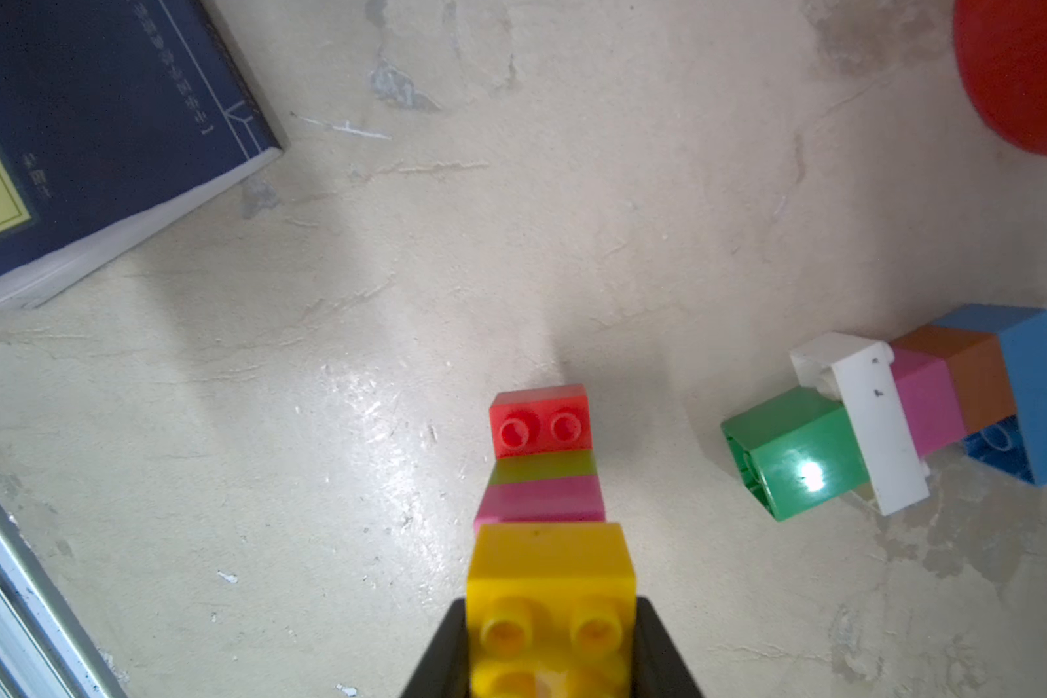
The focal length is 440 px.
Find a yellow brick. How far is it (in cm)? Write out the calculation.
Position in the image: (550, 588)
Endpoints: (470, 649), (630, 649)
Size in the image = 630 - 470 = 160 px
Actual size: about 2.9 cm
Distance = focal length * actual size / size in the image = 440 * 2.9 / 160 = 8.0 cm
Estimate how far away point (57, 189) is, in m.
0.167
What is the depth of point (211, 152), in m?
0.171
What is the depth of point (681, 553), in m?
0.216
